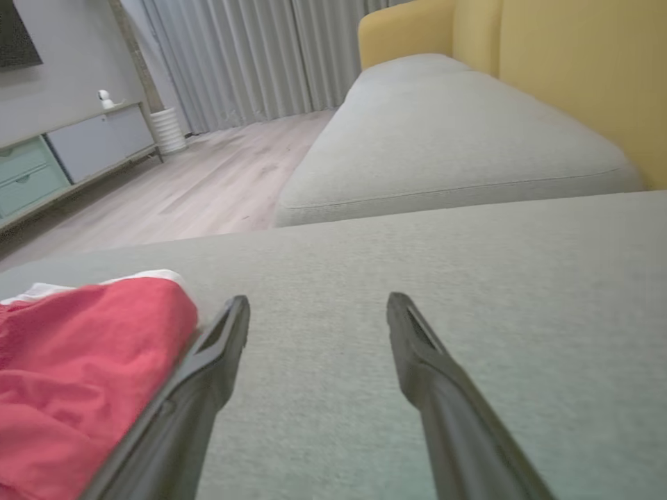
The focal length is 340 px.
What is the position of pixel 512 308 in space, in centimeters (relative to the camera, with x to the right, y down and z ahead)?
(10.9, 3.6, 21.1)

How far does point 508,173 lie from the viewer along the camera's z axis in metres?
0.50

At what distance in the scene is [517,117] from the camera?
25.32 inches

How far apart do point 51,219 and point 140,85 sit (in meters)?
1.59

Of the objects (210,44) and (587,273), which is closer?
(587,273)

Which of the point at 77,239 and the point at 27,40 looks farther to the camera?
the point at 27,40

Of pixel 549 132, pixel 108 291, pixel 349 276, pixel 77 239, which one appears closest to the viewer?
pixel 108 291

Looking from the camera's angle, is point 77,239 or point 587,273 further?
point 77,239

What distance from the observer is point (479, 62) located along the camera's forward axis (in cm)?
151.8

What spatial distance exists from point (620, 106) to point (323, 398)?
67.6cm

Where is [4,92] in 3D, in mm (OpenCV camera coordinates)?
(-2009, -972, 1969)

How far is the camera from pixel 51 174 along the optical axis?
1.91m

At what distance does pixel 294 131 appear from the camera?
9.360 ft

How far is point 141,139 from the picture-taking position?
2.63 m

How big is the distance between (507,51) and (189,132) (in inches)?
138.22

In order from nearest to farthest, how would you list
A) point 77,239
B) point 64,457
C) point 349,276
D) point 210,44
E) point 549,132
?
1. point 64,457
2. point 349,276
3. point 549,132
4. point 77,239
5. point 210,44

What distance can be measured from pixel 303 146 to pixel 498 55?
128.8 centimetres

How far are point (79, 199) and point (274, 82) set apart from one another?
2121 mm

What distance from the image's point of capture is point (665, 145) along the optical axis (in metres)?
0.47

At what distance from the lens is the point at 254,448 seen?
0.16 meters

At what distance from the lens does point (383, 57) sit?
2.52 meters

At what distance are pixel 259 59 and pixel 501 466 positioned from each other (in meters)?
3.93

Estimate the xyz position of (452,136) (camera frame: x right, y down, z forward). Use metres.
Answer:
(0.199, -0.190, 0.603)
